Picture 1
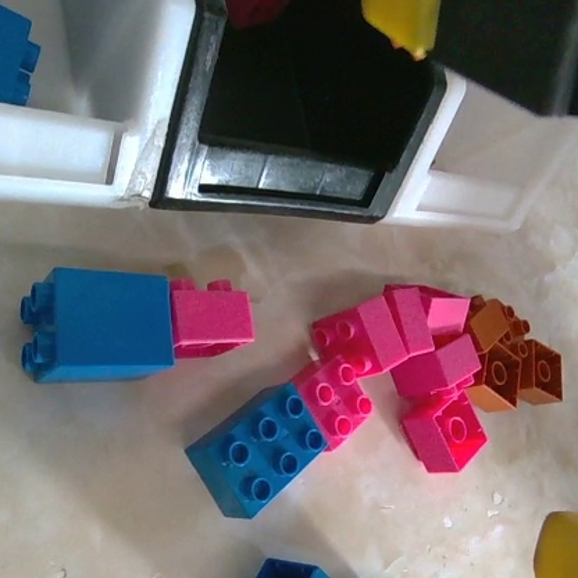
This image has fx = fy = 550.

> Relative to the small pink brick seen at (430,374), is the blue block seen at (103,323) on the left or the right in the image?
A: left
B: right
A
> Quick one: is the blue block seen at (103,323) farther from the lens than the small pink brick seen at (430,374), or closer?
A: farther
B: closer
B
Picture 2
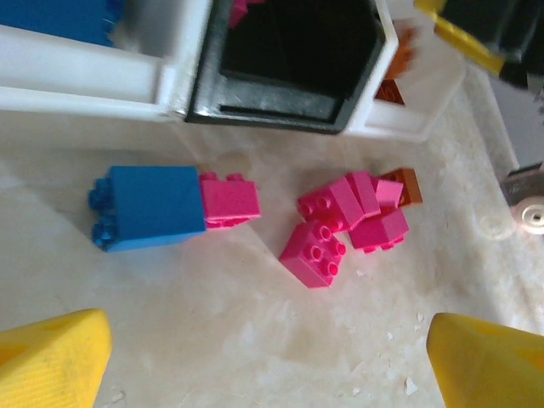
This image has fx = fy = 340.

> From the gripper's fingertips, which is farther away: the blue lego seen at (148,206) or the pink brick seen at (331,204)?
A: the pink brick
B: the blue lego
A
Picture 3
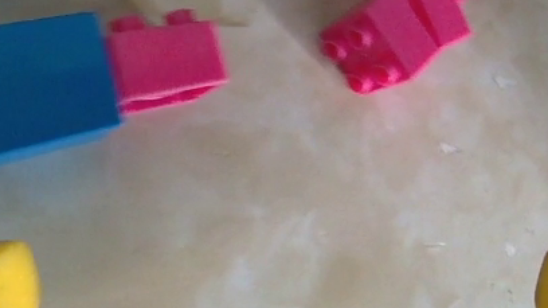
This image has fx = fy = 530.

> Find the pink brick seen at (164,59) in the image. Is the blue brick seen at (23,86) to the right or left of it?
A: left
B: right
A
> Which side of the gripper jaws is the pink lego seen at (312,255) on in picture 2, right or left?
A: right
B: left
A
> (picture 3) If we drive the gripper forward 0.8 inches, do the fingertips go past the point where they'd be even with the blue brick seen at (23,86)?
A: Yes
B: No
B
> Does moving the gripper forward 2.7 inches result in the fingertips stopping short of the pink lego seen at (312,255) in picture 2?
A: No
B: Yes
B
